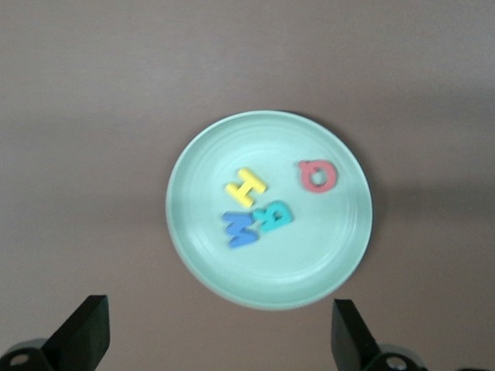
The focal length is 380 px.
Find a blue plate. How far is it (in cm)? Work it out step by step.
Pixel: (284, 263)
Edge pixels: (167, 210), (371, 210)
Apparent size = 371 - 167 = 204 px
True size ≈ 19.9 cm
Distance from the camera = focal length × true size / apparent size = 380 × 19.9 / 204 = 37.1 cm
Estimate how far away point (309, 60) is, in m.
0.353
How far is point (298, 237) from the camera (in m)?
0.388
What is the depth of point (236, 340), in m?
0.434
